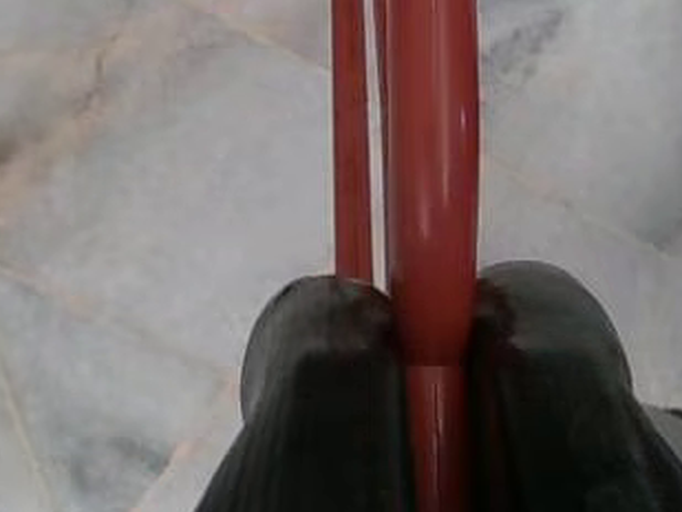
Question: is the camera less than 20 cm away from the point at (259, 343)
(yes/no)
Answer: yes

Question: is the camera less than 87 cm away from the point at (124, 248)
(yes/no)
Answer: yes

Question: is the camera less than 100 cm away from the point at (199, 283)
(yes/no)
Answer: yes

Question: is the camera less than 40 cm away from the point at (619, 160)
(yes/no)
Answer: no

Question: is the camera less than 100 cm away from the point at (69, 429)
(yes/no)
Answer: yes

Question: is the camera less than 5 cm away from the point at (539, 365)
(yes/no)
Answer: no

